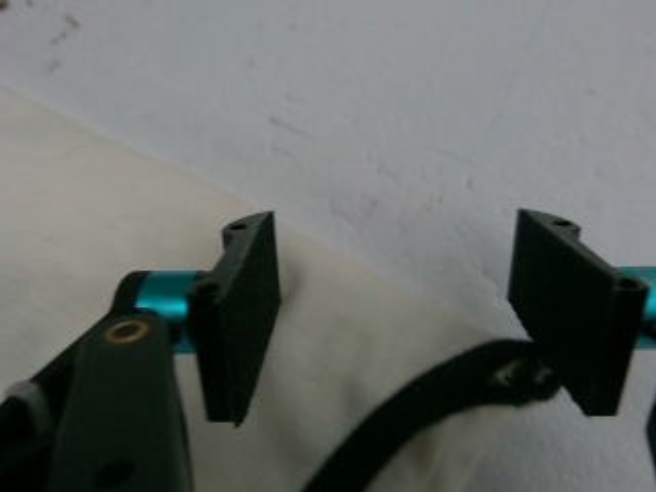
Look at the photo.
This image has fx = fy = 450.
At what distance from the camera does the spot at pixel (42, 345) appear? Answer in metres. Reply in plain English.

From the lens, the spot at pixel (42, 345) is about 0.122 m away.

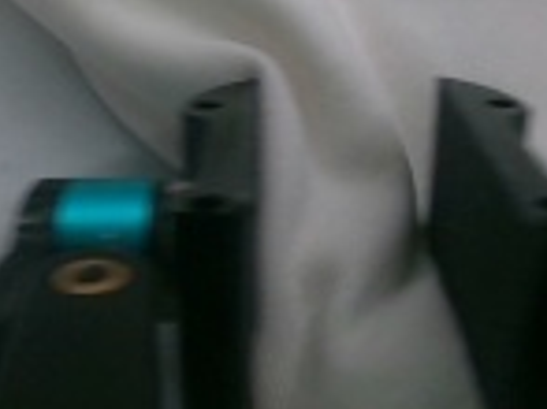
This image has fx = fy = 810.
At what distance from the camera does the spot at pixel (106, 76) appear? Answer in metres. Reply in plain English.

From the lens, the spot at pixel (106, 76) is about 0.097 m away.

